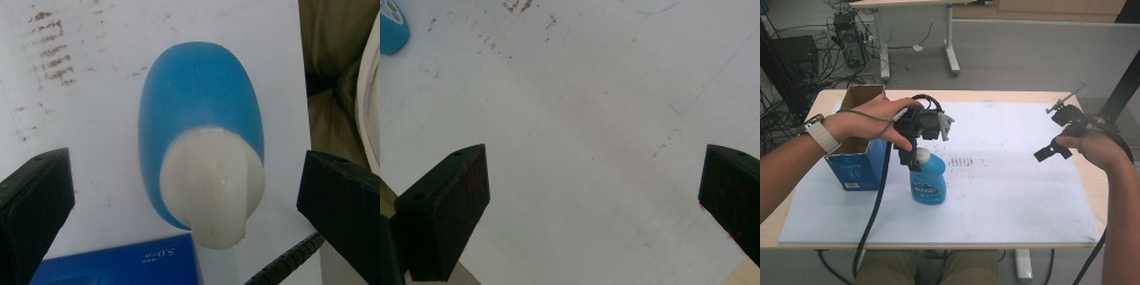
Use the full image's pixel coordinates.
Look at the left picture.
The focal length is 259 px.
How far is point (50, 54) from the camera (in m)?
0.253
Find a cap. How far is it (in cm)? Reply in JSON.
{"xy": [214, 183], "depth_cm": 6.8}
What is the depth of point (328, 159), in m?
0.084
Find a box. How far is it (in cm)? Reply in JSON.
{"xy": [127, 264], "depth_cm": 26.5}
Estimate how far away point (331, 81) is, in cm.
40.1
